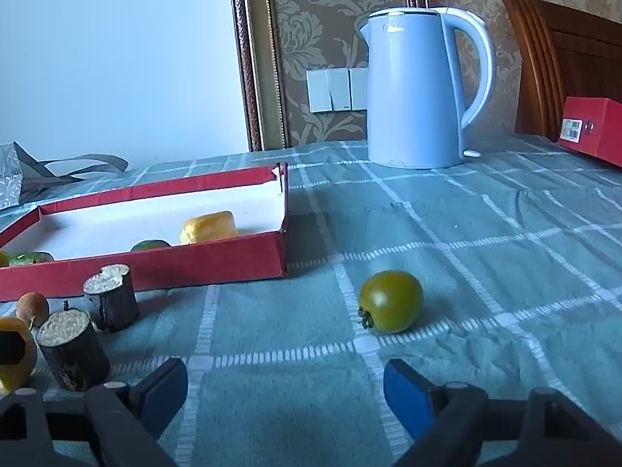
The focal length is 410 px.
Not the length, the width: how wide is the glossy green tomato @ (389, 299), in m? 0.034 m
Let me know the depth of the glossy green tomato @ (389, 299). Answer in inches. 8.2 in
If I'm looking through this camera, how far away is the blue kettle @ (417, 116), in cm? 51.1 cm
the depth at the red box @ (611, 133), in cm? 43.4 cm
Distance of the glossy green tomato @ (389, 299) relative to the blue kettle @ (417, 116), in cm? 39.6 cm
